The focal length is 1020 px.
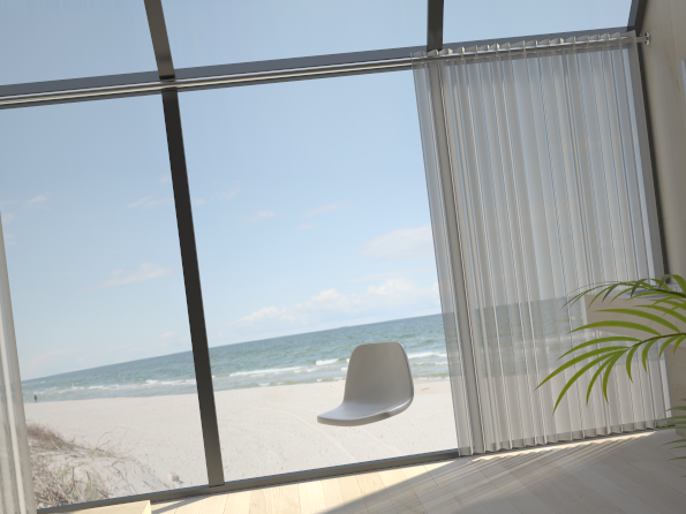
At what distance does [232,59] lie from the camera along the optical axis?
15497mm

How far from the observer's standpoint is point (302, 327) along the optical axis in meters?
15.5

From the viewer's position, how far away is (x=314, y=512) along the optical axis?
453cm

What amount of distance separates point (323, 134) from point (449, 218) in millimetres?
10491

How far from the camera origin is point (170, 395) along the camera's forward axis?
15.2 m

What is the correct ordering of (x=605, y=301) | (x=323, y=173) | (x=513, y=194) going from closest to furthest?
(x=605, y=301), (x=513, y=194), (x=323, y=173)

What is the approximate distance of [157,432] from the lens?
15.2 meters

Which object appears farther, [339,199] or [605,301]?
[339,199]

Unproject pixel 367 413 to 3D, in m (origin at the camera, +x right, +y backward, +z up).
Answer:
(0.11, -4.74, -0.73)

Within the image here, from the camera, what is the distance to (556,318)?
518 cm

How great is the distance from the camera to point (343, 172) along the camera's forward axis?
50.9 feet

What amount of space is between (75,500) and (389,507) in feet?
37.2

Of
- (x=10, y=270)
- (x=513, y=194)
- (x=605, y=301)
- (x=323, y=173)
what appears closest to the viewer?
(x=605, y=301)

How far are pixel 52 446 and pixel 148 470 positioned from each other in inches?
54.9

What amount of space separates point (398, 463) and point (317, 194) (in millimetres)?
10497

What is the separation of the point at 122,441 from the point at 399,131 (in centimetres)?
613

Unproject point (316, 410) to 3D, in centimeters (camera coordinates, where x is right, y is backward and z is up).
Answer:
(-40, -1551, -233)

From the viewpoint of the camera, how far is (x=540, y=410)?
17.0ft

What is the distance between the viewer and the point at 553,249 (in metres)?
5.22

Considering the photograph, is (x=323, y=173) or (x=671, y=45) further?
(x=323, y=173)

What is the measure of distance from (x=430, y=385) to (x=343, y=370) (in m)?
1.35

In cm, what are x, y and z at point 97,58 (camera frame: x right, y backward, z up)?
(-357, -1516, 290)

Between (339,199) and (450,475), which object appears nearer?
(450,475)
